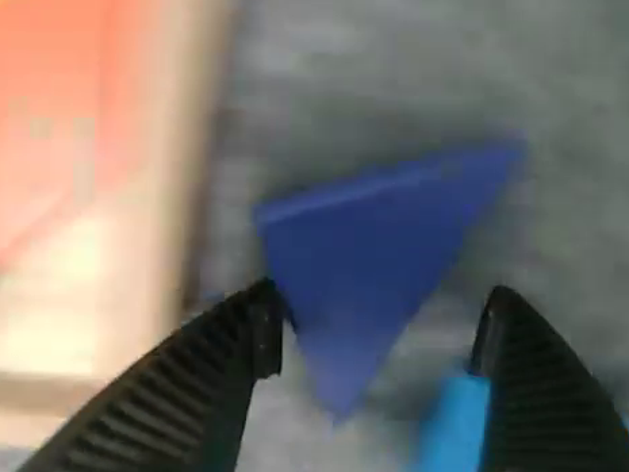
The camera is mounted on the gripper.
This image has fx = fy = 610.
[request] What distance separates point x=376, y=54 from the camera?
[reply] Point x=376, y=54 sits about 10.3 centimeters away.
[request] What's the depth of the triangle at x=371, y=246 in this frame?
[reply] Its depth is about 10.6 centimeters.
[request] Find the real distance, not the image one, between point x=208, y=142 and point x=525, y=169.
[reply] They're about 5.7 centimeters apart.
[request] Depth ordering question: point x=560, y=434 in front of point x=208, y=142 relative to the camera? (yes/no)
[reply] Yes
[request] Please tell me the depth of point x=299, y=11 as seen from the camera.
[reply] Roughly 10.1 centimeters.
[request] Depth estimate for point x=626, y=146, please.
[reply] Roughly 10.8 centimeters from the viewpoint.
